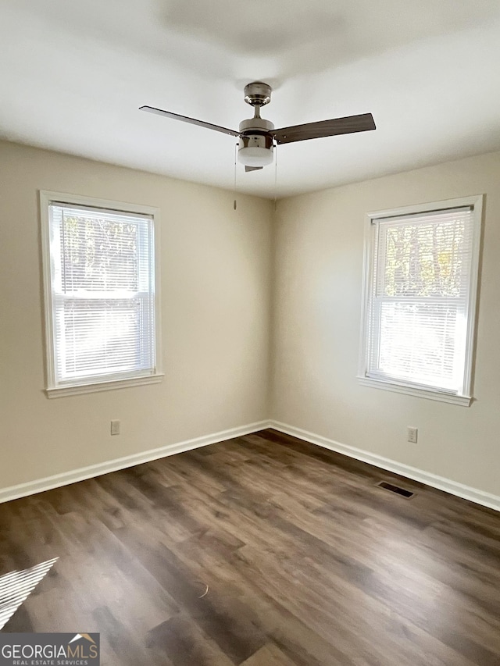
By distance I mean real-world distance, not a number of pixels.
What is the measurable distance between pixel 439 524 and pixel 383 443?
958mm

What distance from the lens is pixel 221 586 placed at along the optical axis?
2.12m

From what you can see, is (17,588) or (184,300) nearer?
(17,588)

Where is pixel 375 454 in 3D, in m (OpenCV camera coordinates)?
(1.12, 1.09, 3.71)

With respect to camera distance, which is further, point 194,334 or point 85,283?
point 194,334

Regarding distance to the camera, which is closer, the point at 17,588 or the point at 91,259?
the point at 17,588

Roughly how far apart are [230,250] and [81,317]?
160cm

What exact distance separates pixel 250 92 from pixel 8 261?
6.61 feet

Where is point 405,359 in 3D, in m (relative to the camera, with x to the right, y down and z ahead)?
(1.31, 0.22, 3.49)

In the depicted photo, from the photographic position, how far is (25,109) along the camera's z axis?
7.54ft

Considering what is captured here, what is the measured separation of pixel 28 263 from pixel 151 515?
197 cm

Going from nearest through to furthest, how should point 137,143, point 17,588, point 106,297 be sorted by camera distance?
1. point 17,588
2. point 137,143
3. point 106,297

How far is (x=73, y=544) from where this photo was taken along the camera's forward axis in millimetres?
2459

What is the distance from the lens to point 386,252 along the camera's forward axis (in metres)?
3.55

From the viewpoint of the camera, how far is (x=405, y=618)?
6.33ft

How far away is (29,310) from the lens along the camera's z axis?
299 cm

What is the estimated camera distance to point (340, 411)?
13.1ft

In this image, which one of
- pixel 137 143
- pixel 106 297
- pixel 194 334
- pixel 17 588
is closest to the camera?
pixel 17 588

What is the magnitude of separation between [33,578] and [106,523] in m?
0.57

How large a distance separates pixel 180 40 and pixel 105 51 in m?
0.33

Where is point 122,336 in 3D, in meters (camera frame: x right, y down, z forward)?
(-1.08, 0.03, 3.50)

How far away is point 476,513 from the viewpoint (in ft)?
9.46

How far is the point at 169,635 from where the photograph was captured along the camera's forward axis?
1815mm
